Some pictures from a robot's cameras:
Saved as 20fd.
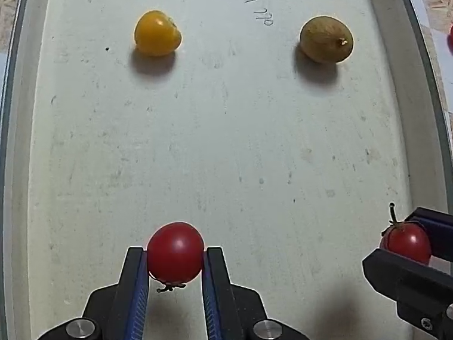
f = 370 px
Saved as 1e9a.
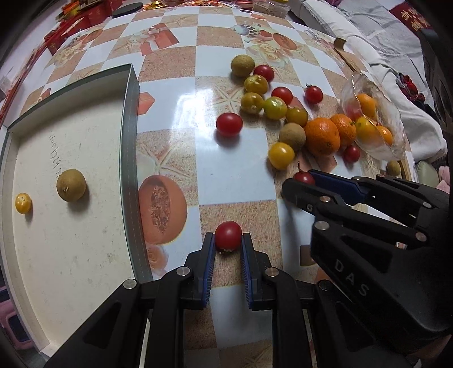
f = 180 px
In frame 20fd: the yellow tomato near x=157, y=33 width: 1 inch
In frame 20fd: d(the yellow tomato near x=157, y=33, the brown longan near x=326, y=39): 3 inches
